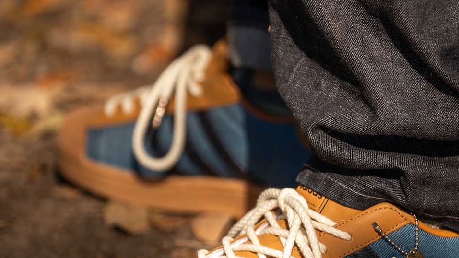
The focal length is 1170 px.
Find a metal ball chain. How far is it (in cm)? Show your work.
Pixel: (397, 245)
Endpoints: (373, 228), (418, 240)
Size in pixels = sqrt((418 - 373)**2 + (240 - 228)**2) = 47 px
True size ~ 3.2 cm
Distance from the camera = focal length * true size / size in pixels = 1170 * 3.2 / 47 = 79.7 cm
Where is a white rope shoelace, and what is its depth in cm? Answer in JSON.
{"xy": [252, 244], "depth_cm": 81.9}
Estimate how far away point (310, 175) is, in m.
0.82
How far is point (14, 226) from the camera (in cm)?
106.2
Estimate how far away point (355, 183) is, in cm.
80.3
